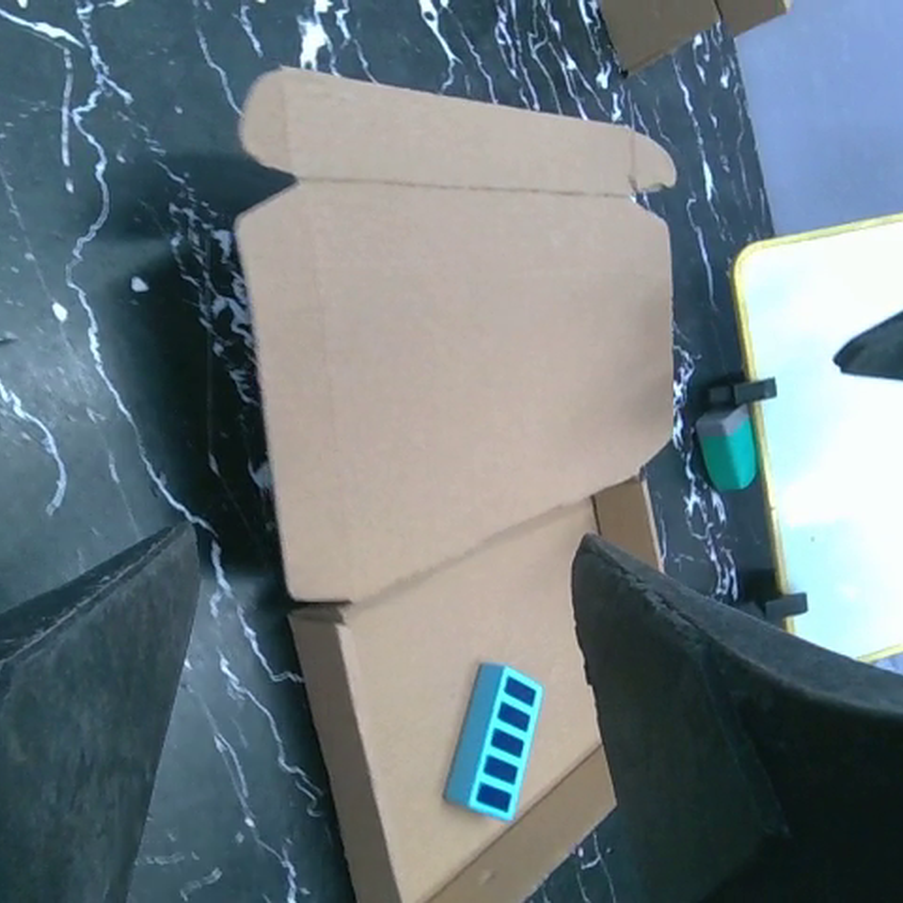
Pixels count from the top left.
Q1. Sliding the camera sideways to get the cardboard @ [648, 29] out of the shot quickest, which way should it move, left or right?
A) right B) left
A1. B) left

Q2. To find the cardboard @ [648, 29] in a copy of this photo rotated 180 degrees, should you look on the right or left?
A) right B) left
A2. B) left

